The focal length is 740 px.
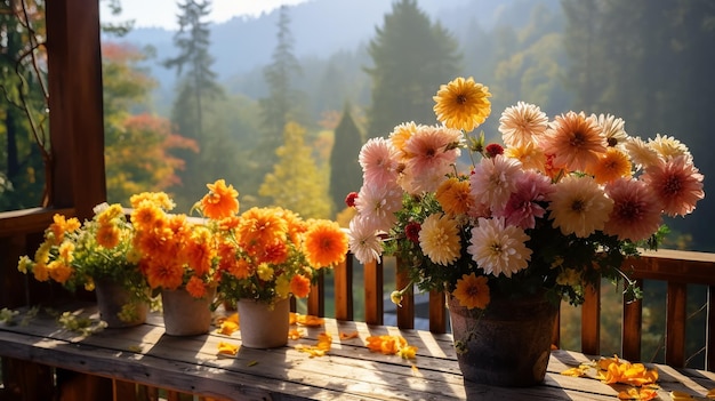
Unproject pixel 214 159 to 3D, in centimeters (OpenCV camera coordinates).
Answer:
(-244, -70, 1254)

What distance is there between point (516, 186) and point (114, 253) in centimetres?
126

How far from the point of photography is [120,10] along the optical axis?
1179cm

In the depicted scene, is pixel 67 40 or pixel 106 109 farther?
pixel 106 109

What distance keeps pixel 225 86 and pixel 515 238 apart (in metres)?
12.1

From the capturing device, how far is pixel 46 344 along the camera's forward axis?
6.91ft

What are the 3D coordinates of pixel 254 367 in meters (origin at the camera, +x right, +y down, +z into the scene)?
(-0.26, 0.42, 1.85)

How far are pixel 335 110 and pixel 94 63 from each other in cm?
982

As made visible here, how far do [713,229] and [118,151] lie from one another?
811 centimetres

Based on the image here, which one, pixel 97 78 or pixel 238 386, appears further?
pixel 97 78

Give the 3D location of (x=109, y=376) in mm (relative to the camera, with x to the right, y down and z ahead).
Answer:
(-660, 468, 1957)

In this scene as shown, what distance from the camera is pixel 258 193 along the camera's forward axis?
12.3 meters

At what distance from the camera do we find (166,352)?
1996 millimetres

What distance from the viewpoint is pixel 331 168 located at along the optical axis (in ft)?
38.0

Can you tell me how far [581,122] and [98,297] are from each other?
152cm

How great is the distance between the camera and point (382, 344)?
6.58 ft

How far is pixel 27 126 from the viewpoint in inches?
336

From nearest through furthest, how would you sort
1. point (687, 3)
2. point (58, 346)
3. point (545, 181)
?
1. point (545, 181)
2. point (58, 346)
3. point (687, 3)

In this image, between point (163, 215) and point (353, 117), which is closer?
point (163, 215)

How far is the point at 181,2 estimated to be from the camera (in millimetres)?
12688

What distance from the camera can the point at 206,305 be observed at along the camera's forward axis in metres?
2.16

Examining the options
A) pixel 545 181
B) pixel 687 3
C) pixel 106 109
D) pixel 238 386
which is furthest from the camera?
pixel 106 109

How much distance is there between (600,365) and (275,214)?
91 centimetres
